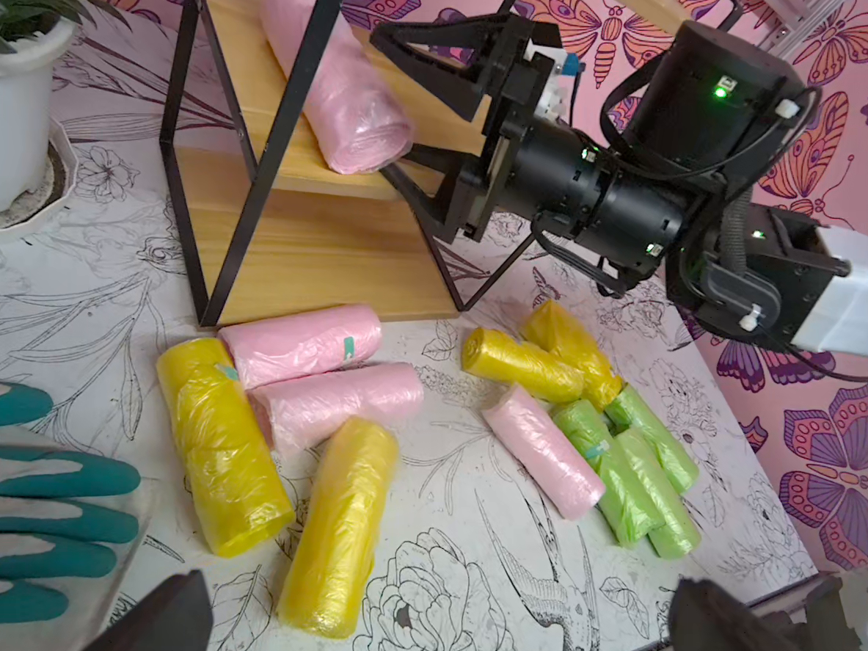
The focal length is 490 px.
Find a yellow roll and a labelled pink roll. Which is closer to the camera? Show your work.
Yellow roll: at (322, 596), depth ≈ 31.7 cm
Labelled pink roll: at (307, 406), depth ≈ 37.3 cm
Compare the depths: 31.7 < 37.3
Closer to the camera: yellow roll
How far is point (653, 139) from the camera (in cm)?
26.0
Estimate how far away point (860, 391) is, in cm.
74.3
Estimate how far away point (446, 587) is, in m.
0.41
